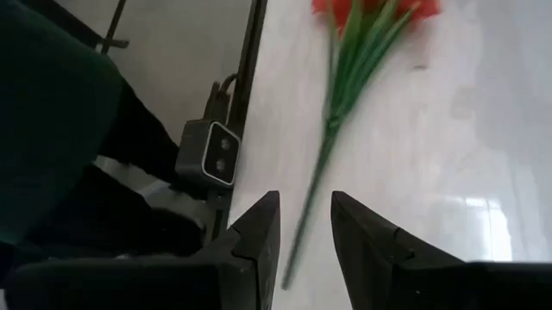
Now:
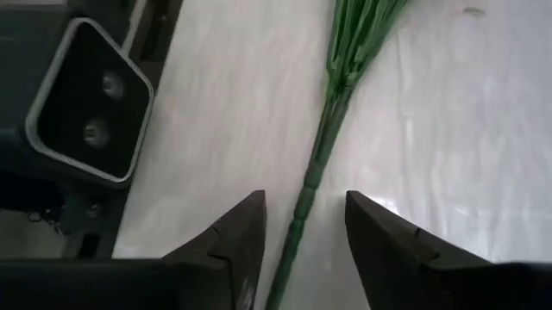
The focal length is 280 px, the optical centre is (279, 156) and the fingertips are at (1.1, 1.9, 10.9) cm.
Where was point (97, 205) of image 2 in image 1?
[220, 196]
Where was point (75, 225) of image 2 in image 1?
[212, 205]
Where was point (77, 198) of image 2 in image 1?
[213, 192]
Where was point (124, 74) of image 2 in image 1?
[229, 138]
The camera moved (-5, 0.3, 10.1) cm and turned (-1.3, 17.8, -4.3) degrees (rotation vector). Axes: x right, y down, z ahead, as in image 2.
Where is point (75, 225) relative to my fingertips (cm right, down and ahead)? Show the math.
Same point in image 1: (212, 205)
Lens distortion: small, but the point shifts too little to triangulate reliably
Depth ≈ 9.6 cm
Right of the camera ≈ -7.1 cm
Down from the camera ≈ 2.4 cm
Offset = (right, down, depth) - fingertips = (-7.1, 2.4, 9.6) - (1.1, 1.9, 10.9) = (-8.2, 0.5, -1.3) cm
Would closing now pinch that exact spot? no
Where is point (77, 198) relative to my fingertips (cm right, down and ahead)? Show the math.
Same point in image 1: (213, 192)
Lens distortion: small, but the point shifts too little to triangulate reliably
Depth ≈ 9.4 cm
Right of the camera = (x - centre x) × depth / focal length = (77 - 279) × 9.4 / 280 = -6.8 cm
Down from the camera = (y - centre y) × depth / focal length = (198 - 156) × 9.4 / 280 = 1.4 cm
Offset = (right, down, depth) - fingertips = (-6.8, 1.4, 9.4) - (1.1, 1.9, 10.9) = (-7.9, -0.5, -1.5) cm
Would closing now pinch that exact spot? no
